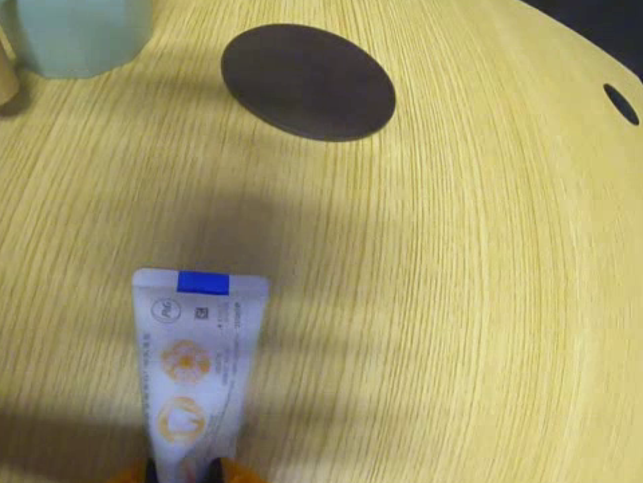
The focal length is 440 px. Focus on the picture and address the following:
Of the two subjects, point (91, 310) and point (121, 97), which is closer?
point (91, 310)

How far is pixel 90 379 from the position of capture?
0.448 ft

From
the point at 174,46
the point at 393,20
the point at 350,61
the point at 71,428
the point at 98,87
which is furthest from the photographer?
the point at 393,20

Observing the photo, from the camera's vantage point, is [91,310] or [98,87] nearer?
[91,310]

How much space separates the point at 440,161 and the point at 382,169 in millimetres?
39

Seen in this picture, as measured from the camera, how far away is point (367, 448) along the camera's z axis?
0.522ft

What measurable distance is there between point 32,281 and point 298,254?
11.2cm

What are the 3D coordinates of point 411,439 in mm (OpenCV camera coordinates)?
(45, 92, 166)

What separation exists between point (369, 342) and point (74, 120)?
0.590 feet

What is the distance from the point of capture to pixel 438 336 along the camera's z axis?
0.19 metres

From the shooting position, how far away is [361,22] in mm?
266

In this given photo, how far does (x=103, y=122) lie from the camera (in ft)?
0.59

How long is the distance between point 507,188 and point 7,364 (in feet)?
0.89

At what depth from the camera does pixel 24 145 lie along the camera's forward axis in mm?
165

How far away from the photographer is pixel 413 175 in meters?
0.22

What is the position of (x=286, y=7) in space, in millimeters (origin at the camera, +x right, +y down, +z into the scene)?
(-9, -178, 253)

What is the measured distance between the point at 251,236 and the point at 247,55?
12.5 cm

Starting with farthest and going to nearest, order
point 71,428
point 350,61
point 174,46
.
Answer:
point 350,61 → point 174,46 → point 71,428

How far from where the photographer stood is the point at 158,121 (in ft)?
0.62

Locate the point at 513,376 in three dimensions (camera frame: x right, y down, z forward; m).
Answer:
(0.102, 0.069, 0.193)

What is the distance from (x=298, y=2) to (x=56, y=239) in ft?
0.78

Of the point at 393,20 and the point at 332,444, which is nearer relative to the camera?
the point at 332,444

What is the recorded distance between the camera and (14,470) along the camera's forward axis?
112 millimetres
